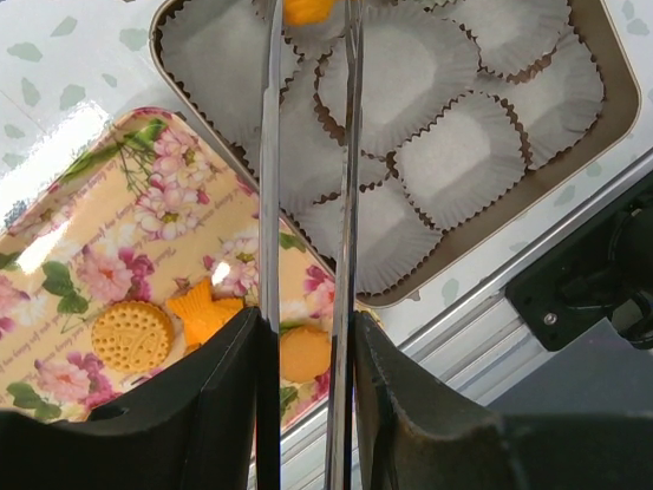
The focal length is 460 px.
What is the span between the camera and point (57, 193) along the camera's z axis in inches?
9.90

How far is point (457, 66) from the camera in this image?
25.2 cm

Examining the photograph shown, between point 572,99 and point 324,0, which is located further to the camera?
point 572,99

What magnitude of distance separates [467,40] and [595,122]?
9.0cm

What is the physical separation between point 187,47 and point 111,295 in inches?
6.11

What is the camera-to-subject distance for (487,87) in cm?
25.6

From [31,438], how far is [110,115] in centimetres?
25.6

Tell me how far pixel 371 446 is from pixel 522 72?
0.24 metres

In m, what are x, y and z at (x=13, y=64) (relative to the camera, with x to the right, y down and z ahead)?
(-0.164, -0.095, 0.239)

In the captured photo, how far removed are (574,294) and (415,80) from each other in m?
0.19

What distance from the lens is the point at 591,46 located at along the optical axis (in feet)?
0.79

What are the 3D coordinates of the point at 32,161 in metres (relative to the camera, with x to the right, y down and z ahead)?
(-0.165, -0.047, 0.256)

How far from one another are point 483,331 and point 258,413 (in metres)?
0.25

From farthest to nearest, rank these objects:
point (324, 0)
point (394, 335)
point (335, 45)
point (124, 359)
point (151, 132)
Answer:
point (394, 335) → point (124, 359) → point (151, 132) → point (335, 45) → point (324, 0)

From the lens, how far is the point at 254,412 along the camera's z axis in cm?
11.6

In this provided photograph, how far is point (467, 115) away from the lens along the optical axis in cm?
26.8

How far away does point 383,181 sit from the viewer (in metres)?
0.27

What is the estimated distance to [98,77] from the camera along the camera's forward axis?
0.808 feet

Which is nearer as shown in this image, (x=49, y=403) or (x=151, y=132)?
(x=151, y=132)

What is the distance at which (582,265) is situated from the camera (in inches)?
12.48

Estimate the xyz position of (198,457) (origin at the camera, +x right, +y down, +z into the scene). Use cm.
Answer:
(-1.8, 3.1, 6.6)

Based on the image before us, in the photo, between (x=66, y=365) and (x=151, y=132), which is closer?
(x=151, y=132)

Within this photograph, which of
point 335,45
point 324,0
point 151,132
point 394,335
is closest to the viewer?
point 324,0
